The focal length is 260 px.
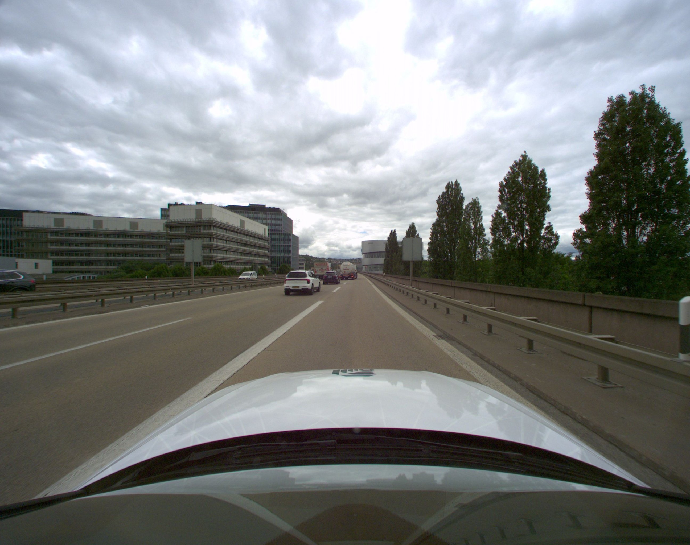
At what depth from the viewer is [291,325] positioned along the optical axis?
738cm

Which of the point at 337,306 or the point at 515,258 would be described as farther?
the point at 515,258

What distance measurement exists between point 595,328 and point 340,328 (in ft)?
17.0

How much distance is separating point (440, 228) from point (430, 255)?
477 centimetres

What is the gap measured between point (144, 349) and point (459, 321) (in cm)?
748

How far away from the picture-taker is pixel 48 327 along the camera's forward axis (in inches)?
272

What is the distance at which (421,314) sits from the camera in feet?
29.0

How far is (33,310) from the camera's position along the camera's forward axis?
8871mm

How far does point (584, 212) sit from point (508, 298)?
52.2ft

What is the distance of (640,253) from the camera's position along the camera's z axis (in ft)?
43.7

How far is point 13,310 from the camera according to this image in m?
9.37

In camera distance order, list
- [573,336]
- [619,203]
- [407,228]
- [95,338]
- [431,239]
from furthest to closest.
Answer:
[407,228] → [431,239] → [619,203] → [95,338] → [573,336]

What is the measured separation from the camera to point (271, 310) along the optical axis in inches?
401

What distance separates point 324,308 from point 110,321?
272 inches

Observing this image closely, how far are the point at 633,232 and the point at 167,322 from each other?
22.6 m

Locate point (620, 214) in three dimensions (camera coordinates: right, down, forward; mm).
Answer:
(14838, -3026, 14138)

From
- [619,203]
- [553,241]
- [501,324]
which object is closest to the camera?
[501,324]

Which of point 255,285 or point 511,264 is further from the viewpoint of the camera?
point 255,285

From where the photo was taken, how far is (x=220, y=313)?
31.0 feet

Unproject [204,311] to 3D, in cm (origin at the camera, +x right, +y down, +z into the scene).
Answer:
(-566, 155, 1003)

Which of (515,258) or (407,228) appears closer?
(515,258)

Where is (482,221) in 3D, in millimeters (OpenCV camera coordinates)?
(17767, -6514, 34619)

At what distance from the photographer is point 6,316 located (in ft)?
26.5
